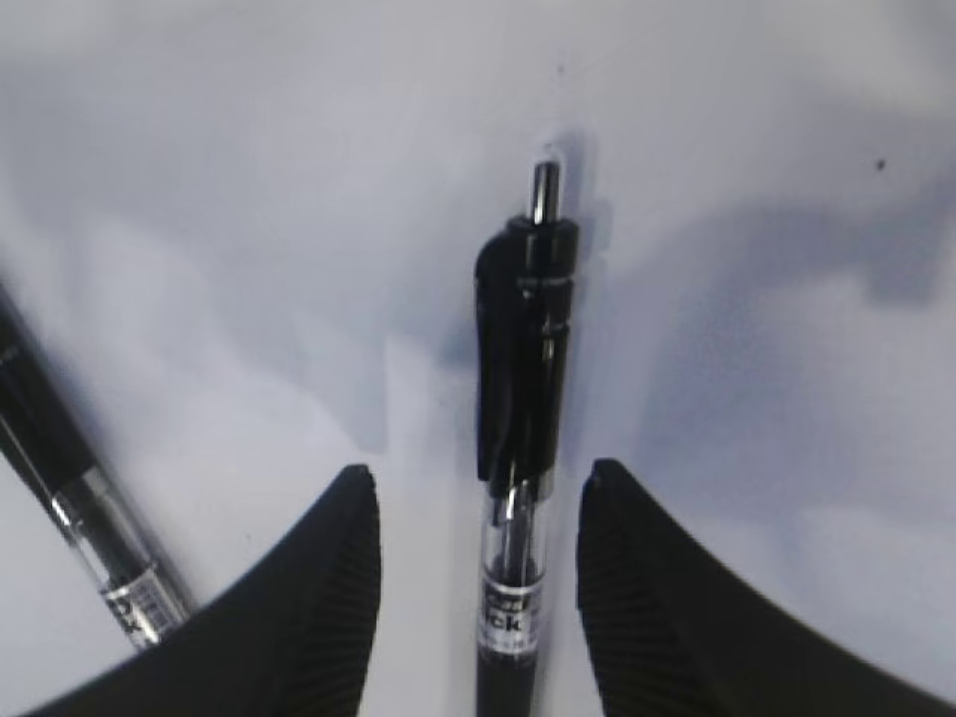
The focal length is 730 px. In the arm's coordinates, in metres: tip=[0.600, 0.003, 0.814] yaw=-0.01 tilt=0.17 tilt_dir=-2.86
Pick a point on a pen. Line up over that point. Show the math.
Pen: pixel (45, 447)
Spot straight below the gripper: (479, 456)
Gap right in the image ~ -0.082 m
Gap up in the image ~ -0.006 m
Image right, in the arm's axes = (cos(yaw), sin(yaw)) = (cos(-0.01), sin(-0.01)) = (1.000, -0.010)
Image up, in the arm's axes = (-sin(yaw), cos(yaw)) = (0.010, 1.000)
Move = gap right * image right + gap up * image up = -0.082 * (1.000, -0.010) + (-0.006) * (0.010, 1.000) = (-0.082, -0.005) m
Target = tip + move = (0.600, 0.003) + (-0.082, -0.005) = (0.518, -0.002) m
Length of the move = sqrt((-0.082)**2 + (-0.005)**2) = 0.082 m
Lined up before moving (within 0.02 m)? 0.082 >= 0.02, so no
